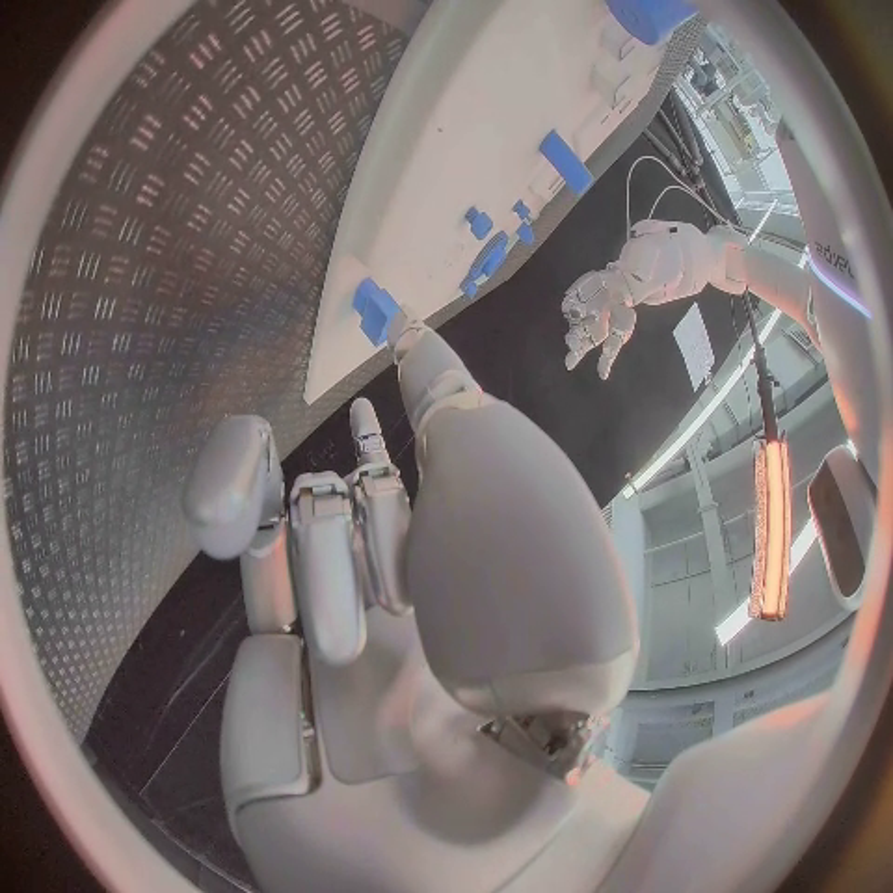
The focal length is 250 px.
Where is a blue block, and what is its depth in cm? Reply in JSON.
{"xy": [376, 307], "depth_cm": 12.5}
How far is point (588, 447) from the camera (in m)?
1.091
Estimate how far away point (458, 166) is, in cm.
8.6
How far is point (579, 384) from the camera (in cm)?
100.6
